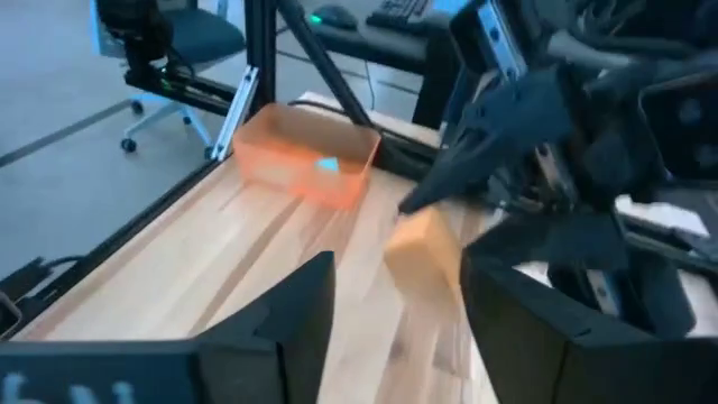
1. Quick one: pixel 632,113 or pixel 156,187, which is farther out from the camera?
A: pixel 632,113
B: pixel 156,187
B
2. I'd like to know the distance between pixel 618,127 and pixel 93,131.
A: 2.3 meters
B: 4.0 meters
A
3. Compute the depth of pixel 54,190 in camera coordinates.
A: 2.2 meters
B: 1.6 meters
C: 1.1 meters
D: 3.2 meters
B
